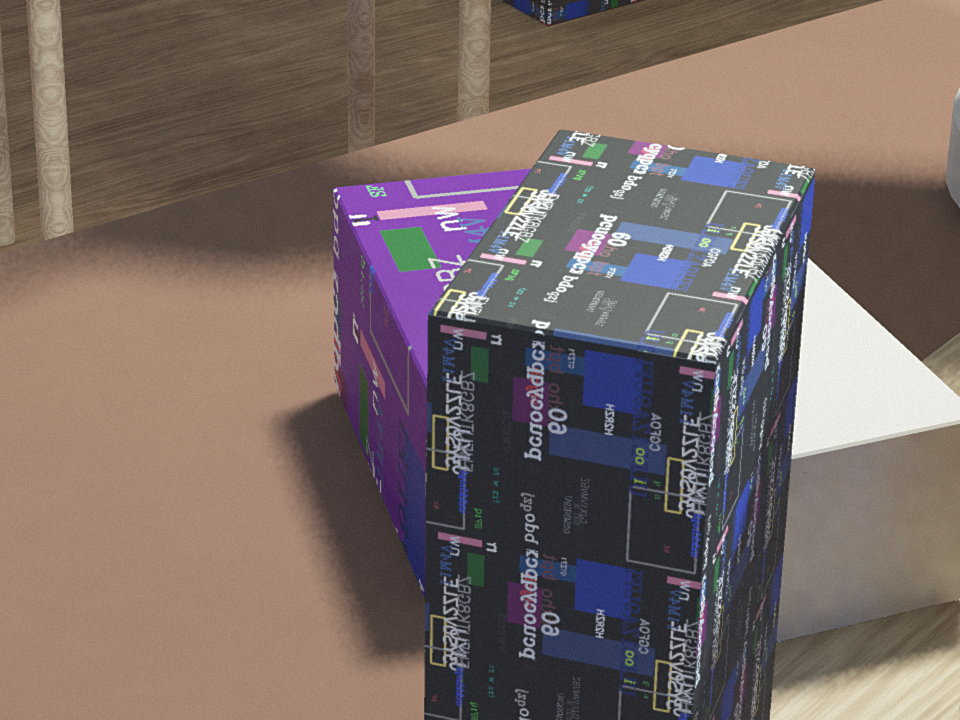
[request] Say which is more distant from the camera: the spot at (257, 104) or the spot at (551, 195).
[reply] spot at (257, 104)
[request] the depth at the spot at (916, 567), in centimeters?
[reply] 82.1
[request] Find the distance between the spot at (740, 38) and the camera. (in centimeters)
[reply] 342.0
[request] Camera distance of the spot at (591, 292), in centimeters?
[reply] 61.4
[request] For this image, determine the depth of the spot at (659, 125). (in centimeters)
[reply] 111.7
